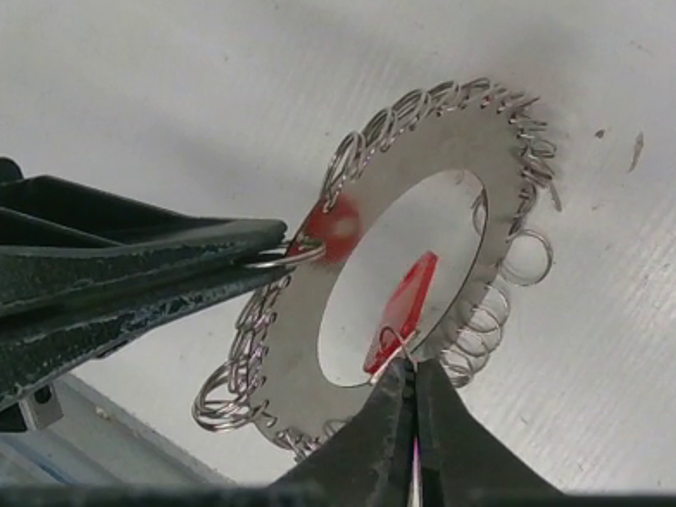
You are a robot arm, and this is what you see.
Estimate the camera's range to the surface at x=597, y=192. Use mm. No need to be exact.
The surface at x=597, y=192 is at a depth of 268 millimetres.
Can you estimate how far the surface at x=366, y=57 is from the surface at x=452, y=321 (mm)? No need to be exact.
Going straight from the surface at x=452, y=321 to the surface at x=366, y=57 covers 122 millimetres.
Let me know the depth of the surface at x=159, y=457. Use mm. No need to be exact.
Measured from the camera, the surface at x=159, y=457 is 362 millimetres away.
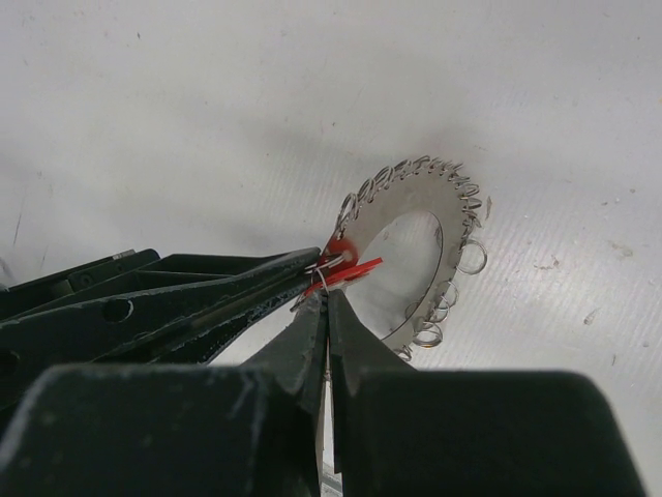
Estimate the camera's range to the surface at x=508, y=121. Use mm. No need to be exact.
The surface at x=508, y=121 is at a depth of 268 millimetres.
Can you estimate how far the surface at x=11, y=168 is from the surface at x=508, y=121 (mm)? No need to be exact.
Going straight from the surface at x=508, y=121 to the surface at x=11, y=168 covers 453 millimetres.
Let me know the depth of the surface at x=148, y=204. Use mm. No need to be exact.
Measured from the camera, the surface at x=148, y=204 is 352 millimetres away.
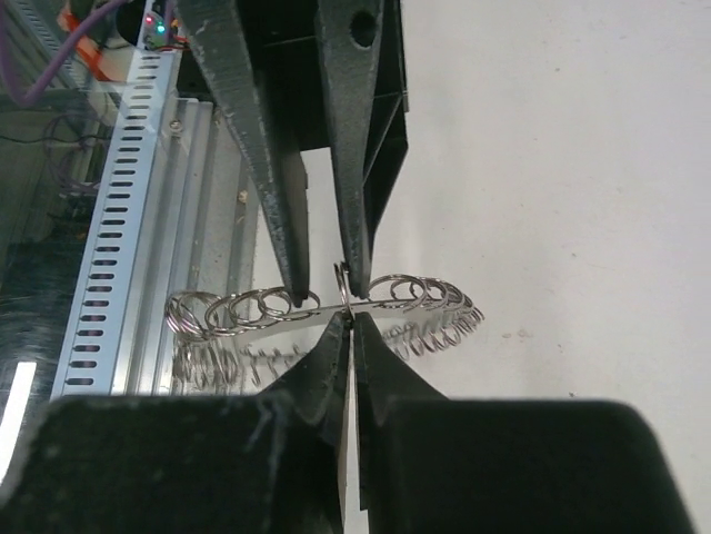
Estimate the camera's range to the surface at x=280, y=215. Use mm. No need to be exact.
The surface at x=280, y=215 is at a depth of 134 millimetres.
Can you estimate how far the surface at x=368, y=354 is from the surface at x=118, y=112 (mm)? No need to be exact.
Going straight from the surface at x=118, y=112 to the surface at x=368, y=354 covers 379 millimetres.
Let me know the depth of the surface at x=629, y=166. Use mm. No need to be exact.
Measured from the camera, the surface at x=629, y=166 is 380 millimetres away.
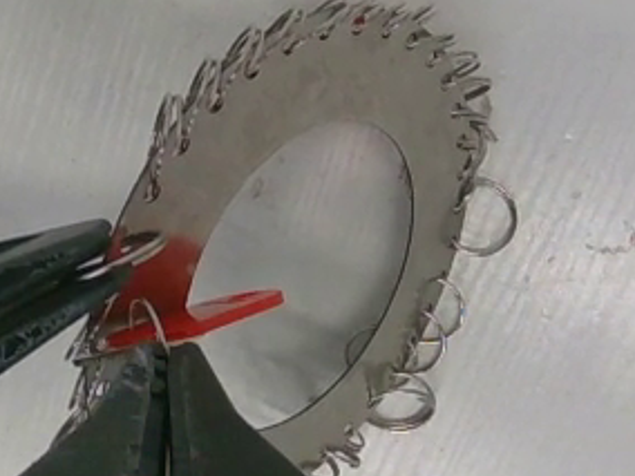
Estimate the camera's range to the surface at x=148, y=372. Use mm. No need to be exact.
The surface at x=148, y=372 is at a depth of 127 millimetres.
Can you estimate how far the surface at x=481, y=329 is from the surface at x=148, y=372 (mm)? No need to be exact.
Going straight from the surface at x=148, y=372 to the surface at x=481, y=329 covers 175 millimetres.
Let me know the depth of the surface at x=173, y=363. Use mm. No need to be exact.
Measured from the camera, the surface at x=173, y=363 is 132 millimetres away.
